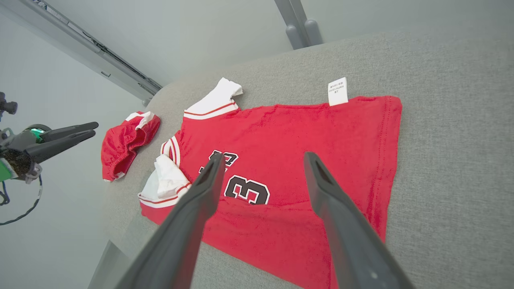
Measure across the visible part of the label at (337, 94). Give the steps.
Physical size: about 3.2 cm
Edge pixels: (336, 80), (338, 104)
Size in pixels = sqrt((338 - 336)^2 + (104 - 80)^2) = 24 px
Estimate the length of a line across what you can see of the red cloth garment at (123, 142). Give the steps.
Physical size: about 21.1 cm
Edge pixels: (102, 170), (147, 112)
Size in pixels = sqrt((147 - 102)^2 + (170 - 112)^2) = 73 px
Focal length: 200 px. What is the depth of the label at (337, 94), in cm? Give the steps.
Depth = focal length * physical size / size in pixels = 200 * 3.2 / 24 = 26.7 cm
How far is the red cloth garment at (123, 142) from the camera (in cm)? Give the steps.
Depth = focal length * physical size / size in pixels = 200 * 21.1 / 73 = 57.8 cm
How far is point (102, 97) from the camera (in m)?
0.940
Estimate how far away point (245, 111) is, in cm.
36.9
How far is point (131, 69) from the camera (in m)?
1.210
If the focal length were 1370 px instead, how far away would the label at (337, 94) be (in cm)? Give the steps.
Depth = focal length * physical size / size in pixels = 1370 * 3.2 / 24 = 182.7 cm
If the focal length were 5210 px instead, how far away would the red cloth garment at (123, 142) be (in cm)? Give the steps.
Depth = focal length * physical size / size in pixels = 5210 * 21.1 / 73 = 1505.9 cm
